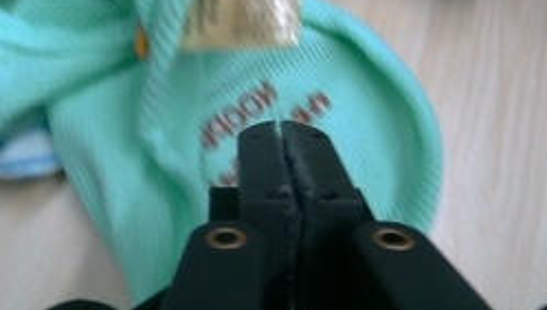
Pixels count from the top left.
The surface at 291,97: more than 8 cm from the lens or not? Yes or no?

yes

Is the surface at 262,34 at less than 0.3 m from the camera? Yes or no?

yes

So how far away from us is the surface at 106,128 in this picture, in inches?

around 5.8 in

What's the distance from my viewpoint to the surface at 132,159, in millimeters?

around 145 mm

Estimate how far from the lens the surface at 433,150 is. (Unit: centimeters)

around 18.3 cm

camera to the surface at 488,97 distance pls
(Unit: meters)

around 0.206 m

